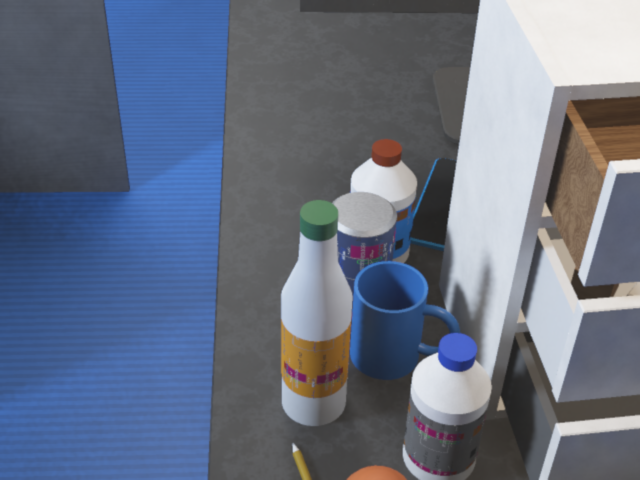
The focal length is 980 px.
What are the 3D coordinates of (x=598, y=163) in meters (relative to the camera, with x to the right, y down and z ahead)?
(0.186, -0.051, 0.653)

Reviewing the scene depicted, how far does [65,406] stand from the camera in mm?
1682

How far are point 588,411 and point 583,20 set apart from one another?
1.197 feet

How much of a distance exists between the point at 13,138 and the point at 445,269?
4.207ft

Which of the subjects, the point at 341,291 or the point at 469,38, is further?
the point at 469,38

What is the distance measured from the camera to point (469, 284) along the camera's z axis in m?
0.913

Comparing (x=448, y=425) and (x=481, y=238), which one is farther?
(x=481, y=238)

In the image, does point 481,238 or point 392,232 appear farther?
point 392,232

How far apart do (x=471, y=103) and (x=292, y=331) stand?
0.255 m

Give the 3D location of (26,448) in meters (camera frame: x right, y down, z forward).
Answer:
(-0.485, 0.345, 1.616)

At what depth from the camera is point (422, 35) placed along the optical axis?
1419 mm

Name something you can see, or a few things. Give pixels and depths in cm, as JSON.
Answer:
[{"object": "bottle", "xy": [446, 411], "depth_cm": 78.4}]

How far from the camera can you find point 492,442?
88.6 cm

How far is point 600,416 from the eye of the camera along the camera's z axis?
35.10 inches

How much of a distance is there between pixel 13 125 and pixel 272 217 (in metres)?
1.064

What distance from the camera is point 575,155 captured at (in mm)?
686

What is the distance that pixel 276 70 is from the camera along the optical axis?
4.397 ft

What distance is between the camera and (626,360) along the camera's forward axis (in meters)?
0.731
